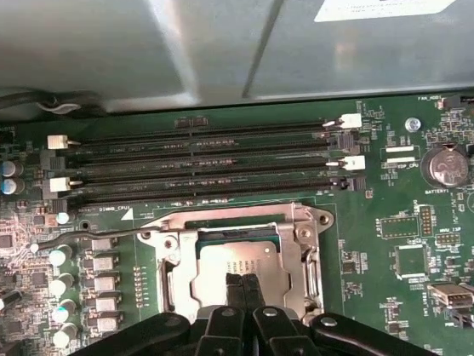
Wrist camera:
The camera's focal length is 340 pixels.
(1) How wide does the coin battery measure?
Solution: ~21 mm.
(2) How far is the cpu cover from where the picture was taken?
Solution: ~171 mm.
